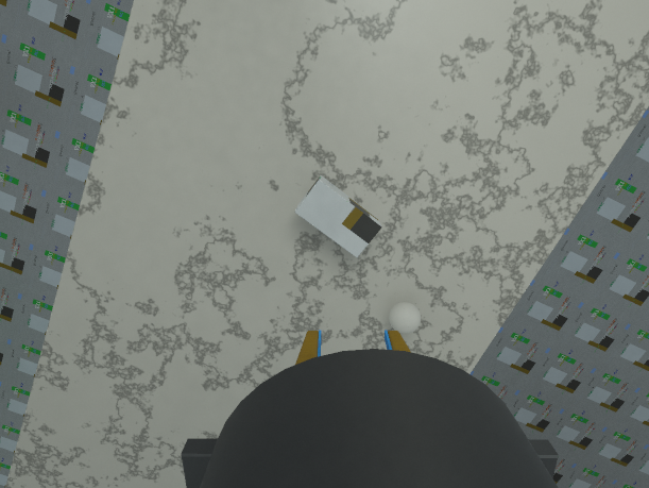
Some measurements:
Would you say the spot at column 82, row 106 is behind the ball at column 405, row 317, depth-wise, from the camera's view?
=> Yes.
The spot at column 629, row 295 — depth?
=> Depth: 146cm.
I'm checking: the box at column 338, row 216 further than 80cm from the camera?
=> No.
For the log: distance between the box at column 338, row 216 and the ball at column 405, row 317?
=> Somewhere around 16cm.
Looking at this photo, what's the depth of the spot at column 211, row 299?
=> I'd say 53cm.
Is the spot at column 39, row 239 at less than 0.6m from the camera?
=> No.
